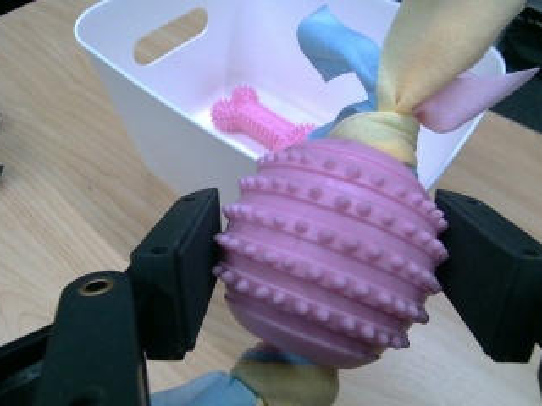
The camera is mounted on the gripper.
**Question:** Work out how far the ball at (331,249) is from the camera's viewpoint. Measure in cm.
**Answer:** 7.3 centimeters

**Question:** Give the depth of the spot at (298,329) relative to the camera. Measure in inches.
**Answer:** 2.9 inches

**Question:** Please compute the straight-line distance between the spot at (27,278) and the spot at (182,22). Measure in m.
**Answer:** 0.370 meters

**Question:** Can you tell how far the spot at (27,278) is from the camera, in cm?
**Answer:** 31.4 centimeters

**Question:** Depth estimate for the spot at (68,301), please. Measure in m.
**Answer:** 0.064 meters

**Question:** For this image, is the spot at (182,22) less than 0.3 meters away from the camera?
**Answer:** No

